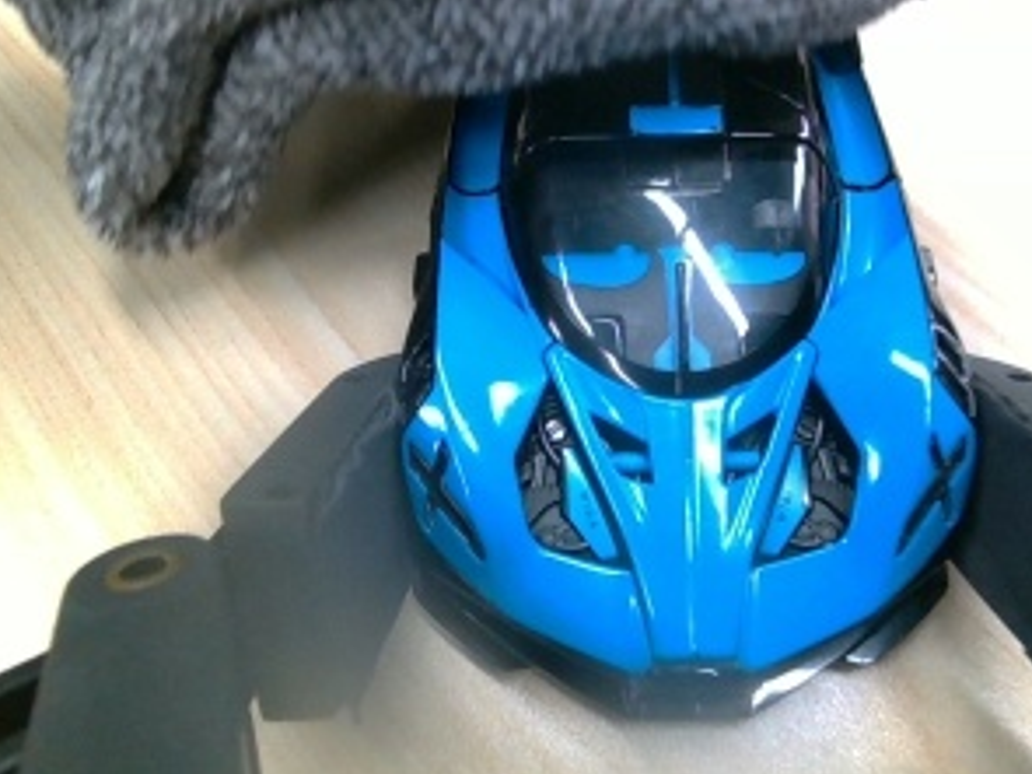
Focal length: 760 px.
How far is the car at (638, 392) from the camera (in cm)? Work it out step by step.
True size ≈ 5.9 cm
Opposite edges: (404, 421), (963, 353)
Size in the image = √((963 − 404)² + (421 − 353)²) = 563 px
Depth = focal length × true size / size in the image = 760 × 5.9 / 563 = 8.0 cm
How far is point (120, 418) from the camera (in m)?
0.113
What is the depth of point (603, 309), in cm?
8.2
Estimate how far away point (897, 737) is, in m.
0.091
